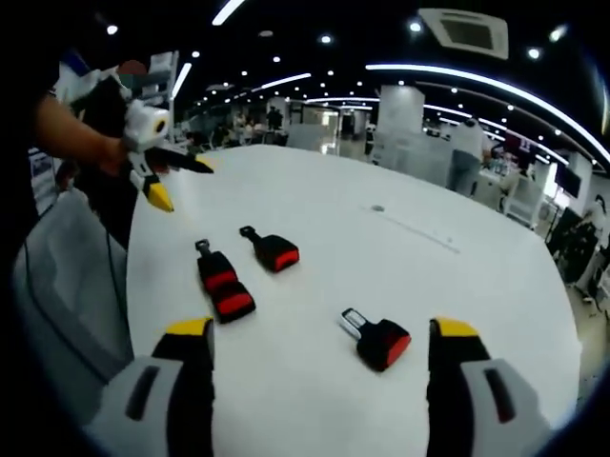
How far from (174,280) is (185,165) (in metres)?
0.19

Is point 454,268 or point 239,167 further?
point 239,167

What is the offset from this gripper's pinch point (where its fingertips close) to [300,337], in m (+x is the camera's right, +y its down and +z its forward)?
(-0.017, 0.058, 0.085)

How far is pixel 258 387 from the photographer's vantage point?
151mm

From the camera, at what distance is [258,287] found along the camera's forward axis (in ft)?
0.90

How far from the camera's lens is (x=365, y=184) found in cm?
74.8

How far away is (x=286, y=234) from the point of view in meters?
0.40

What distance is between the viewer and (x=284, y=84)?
4832 millimetres

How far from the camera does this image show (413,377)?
0.527ft

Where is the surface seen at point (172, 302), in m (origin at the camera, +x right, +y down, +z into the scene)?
(-0.199, 0.098, 0.225)

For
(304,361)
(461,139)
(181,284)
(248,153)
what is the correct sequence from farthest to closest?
(461,139) > (248,153) > (181,284) > (304,361)

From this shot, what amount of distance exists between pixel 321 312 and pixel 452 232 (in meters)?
0.45

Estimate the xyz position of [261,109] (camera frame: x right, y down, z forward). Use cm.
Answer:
(-150.7, -372.7, 511.1)

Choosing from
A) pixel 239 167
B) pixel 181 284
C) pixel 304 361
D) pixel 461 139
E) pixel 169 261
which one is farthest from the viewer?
pixel 461 139

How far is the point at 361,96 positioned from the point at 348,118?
0.82 metres

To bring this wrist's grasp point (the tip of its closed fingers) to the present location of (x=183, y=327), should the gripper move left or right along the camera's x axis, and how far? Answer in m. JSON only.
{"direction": "left", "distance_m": 0.072}

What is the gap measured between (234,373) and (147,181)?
274 mm

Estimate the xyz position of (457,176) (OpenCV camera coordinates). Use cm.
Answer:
(169.1, -66.1, 181.5)

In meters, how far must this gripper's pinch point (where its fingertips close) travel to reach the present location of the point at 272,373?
0.10

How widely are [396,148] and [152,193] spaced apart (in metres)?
1.55

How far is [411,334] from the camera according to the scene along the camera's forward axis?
0.701ft

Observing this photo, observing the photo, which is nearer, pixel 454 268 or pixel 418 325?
pixel 418 325

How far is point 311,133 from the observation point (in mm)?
1784

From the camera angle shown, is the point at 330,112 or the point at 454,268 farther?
the point at 330,112

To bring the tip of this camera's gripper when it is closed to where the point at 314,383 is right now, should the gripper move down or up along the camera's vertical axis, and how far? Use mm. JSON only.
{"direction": "down", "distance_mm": 89}

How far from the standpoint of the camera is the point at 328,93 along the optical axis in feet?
16.56

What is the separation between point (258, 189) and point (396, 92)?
16.298 feet
